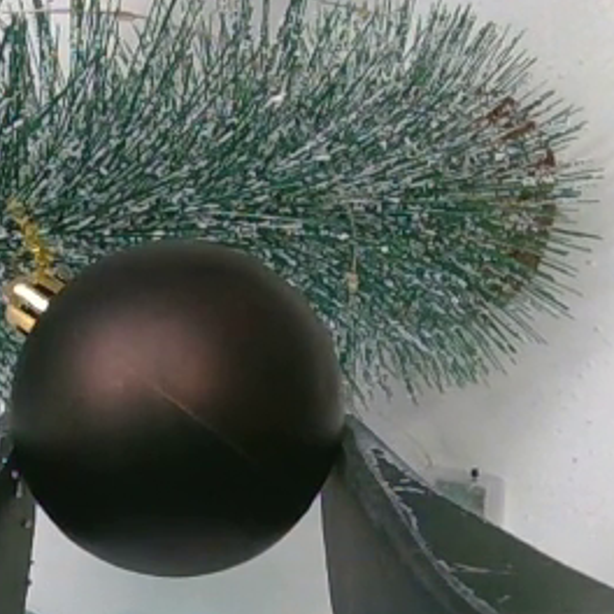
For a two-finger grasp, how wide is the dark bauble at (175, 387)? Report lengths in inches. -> 1.8 in
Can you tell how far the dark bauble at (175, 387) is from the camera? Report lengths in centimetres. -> 11.9 cm
